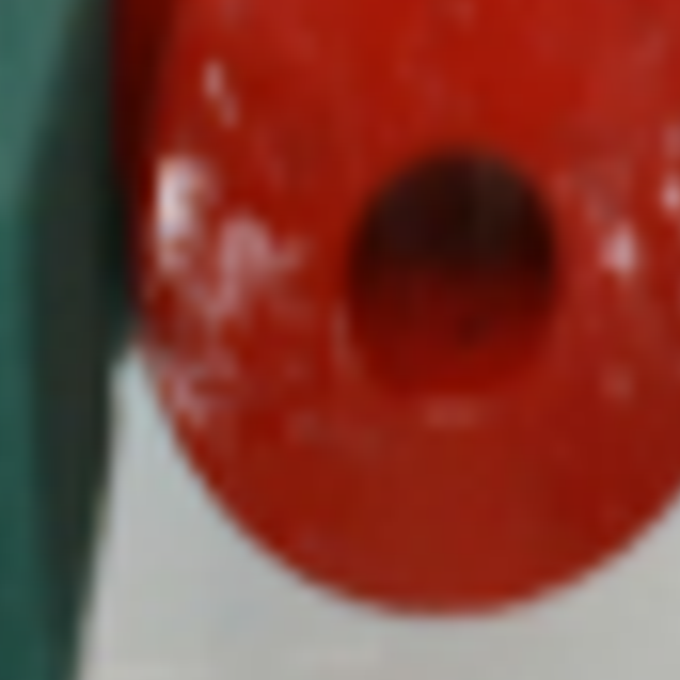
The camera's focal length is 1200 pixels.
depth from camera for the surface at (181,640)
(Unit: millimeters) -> 379 millimeters
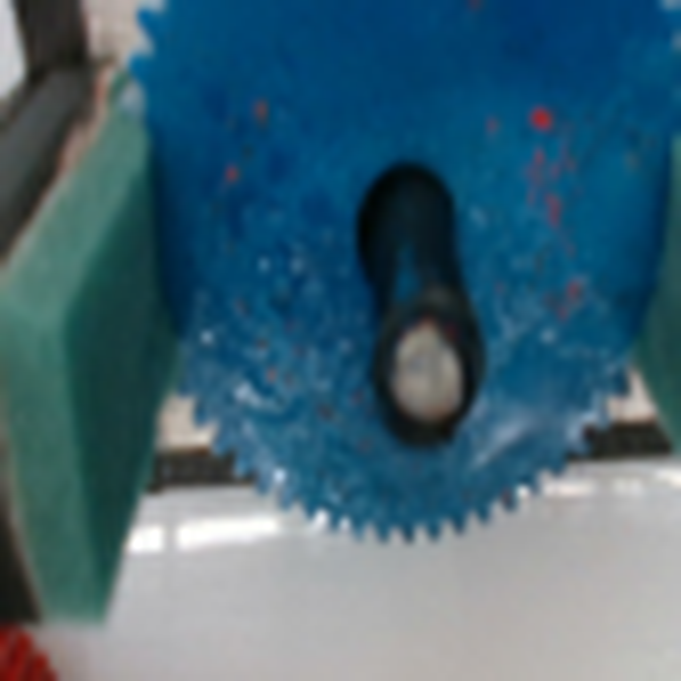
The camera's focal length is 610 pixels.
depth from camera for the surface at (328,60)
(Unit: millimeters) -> 83 millimeters
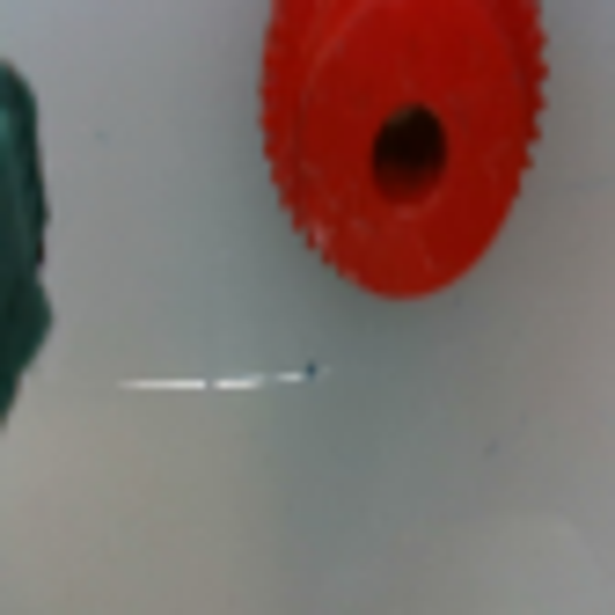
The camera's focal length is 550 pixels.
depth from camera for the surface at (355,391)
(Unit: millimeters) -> 380 millimeters
